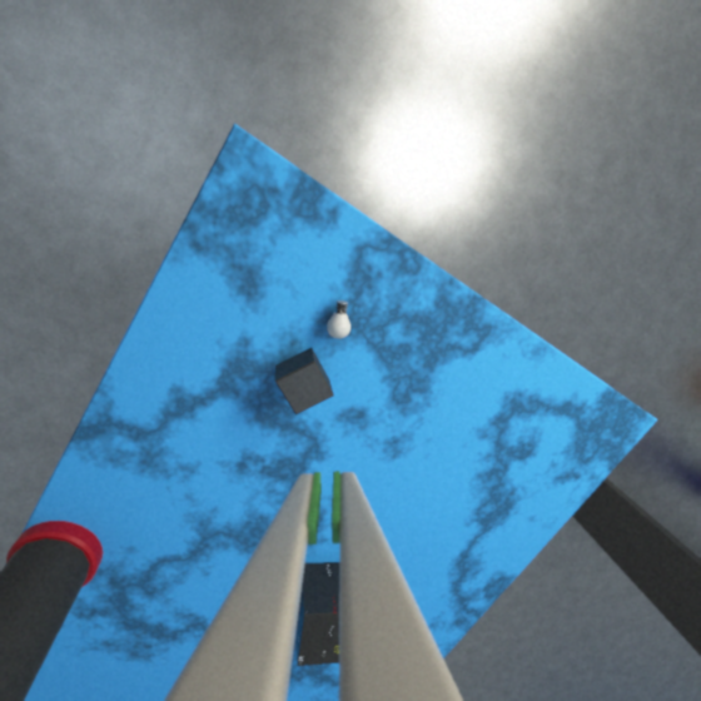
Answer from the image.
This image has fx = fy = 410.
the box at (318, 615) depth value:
47.0 cm.
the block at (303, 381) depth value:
40.0 cm.
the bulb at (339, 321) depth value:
40.8 cm.
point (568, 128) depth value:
121.5 cm.
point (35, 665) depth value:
35.5 cm.
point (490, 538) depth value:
57.3 cm.
